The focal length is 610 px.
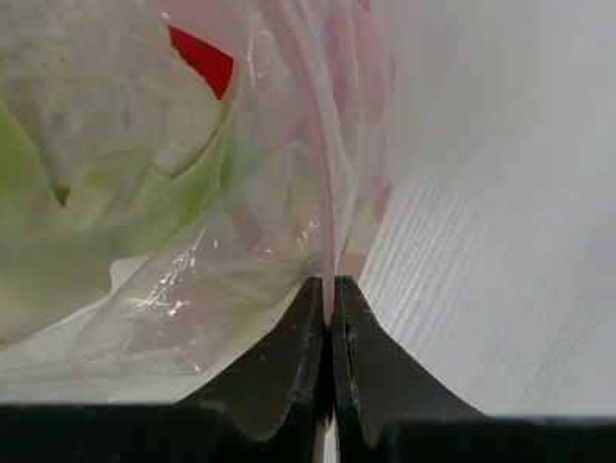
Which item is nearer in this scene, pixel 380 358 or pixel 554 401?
pixel 380 358

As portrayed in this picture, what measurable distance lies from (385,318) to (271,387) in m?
0.223

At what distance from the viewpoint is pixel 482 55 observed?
0.281m

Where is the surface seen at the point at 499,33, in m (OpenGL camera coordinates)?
(0.090, 0.093, -0.279)

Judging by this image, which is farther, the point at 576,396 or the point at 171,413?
the point at 576,396

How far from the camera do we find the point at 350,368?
0.299 ft

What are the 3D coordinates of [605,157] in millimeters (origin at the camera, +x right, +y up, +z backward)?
(147, 37, -292)

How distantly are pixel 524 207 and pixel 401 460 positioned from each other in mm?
281

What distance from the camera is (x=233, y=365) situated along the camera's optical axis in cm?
9.3

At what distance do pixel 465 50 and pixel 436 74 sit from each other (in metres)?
0.017

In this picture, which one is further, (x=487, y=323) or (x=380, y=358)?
(x=487, y=323)

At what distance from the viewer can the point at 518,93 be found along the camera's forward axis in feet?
0.933

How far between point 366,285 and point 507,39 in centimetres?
13.5

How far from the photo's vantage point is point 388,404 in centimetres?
7.7

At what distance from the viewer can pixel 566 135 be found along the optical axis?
0.948ft

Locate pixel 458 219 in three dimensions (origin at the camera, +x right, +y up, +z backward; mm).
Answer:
(73, 6, -294)

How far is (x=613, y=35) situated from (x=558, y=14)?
2.9cm

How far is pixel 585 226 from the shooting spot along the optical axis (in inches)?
11.71

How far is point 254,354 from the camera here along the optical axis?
9.7cm

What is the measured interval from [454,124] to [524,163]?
0.040 metres

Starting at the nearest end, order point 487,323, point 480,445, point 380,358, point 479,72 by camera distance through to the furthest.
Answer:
point 480,445 → point 380,358 → point 479,72 → point 487,323

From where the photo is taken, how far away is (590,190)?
29.4 centimetres

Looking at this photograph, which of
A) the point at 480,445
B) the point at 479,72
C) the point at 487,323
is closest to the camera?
the point at 480,445
